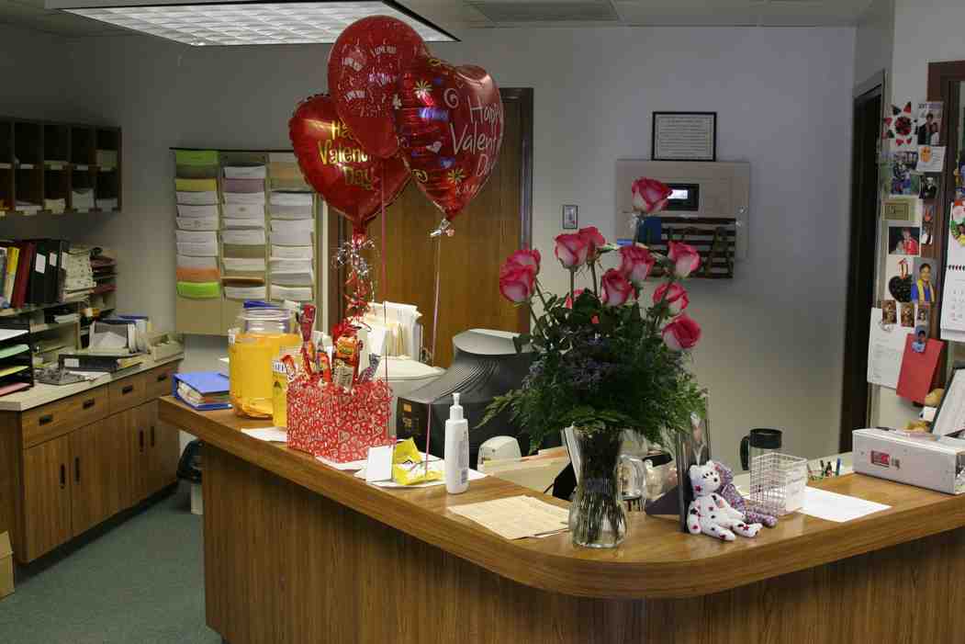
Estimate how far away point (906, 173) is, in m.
4.285
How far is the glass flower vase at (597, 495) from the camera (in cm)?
227.1
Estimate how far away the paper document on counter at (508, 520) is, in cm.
249.5
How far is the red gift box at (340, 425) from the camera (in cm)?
309.8
